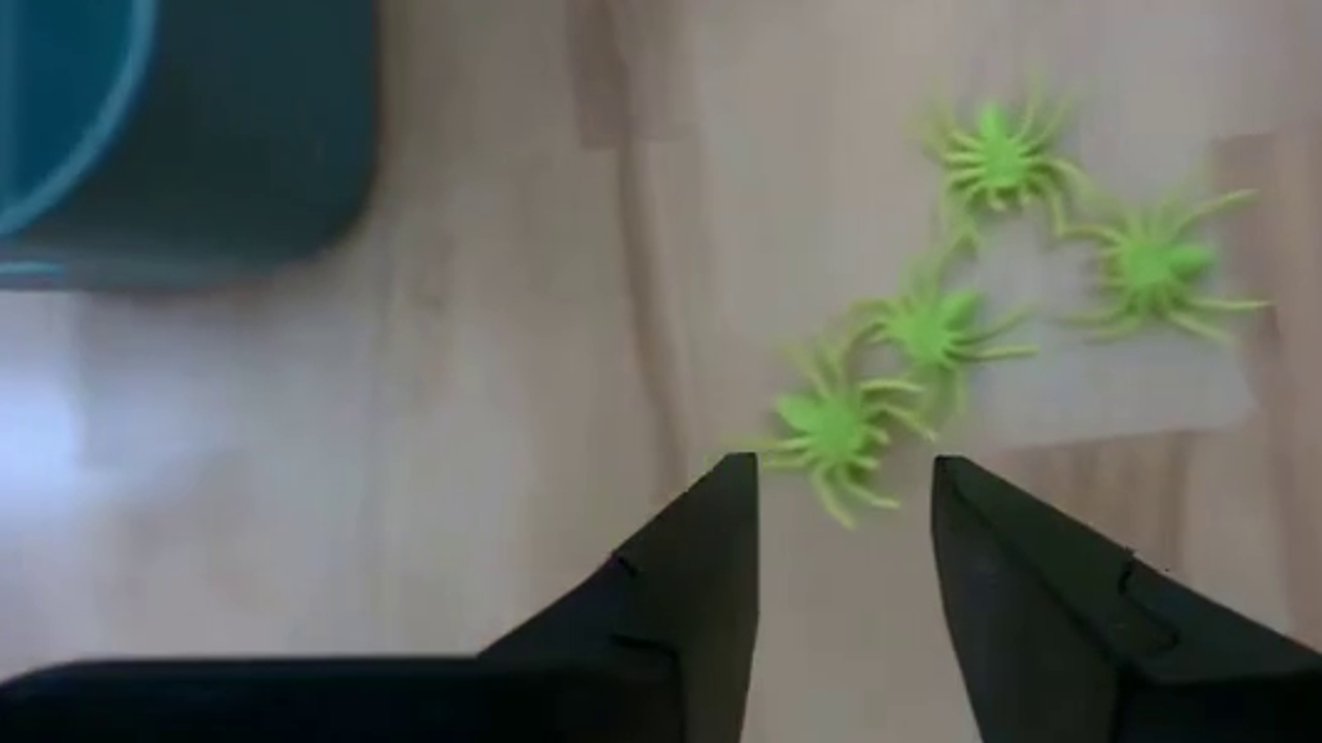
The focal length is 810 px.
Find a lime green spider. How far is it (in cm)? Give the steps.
Location: (1007, 172)
Edges: (946, 186), (1062, 158)
Size in pixels = √((1062 − 946)² + (186 − 158)²) = 119 px
Physical size ≈ 2.0 cm
Distance from the camera = focal length × physical size / size in pixels = 810 × 2.0 / 119 = 13.6 cm
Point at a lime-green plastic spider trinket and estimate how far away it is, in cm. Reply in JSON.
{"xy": [925, 321], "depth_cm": 13.9}
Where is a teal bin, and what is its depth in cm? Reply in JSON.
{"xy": [175, 70], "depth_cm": 9.9}
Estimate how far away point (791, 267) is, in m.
0.14
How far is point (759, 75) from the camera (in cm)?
14.7
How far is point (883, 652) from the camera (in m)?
0.14
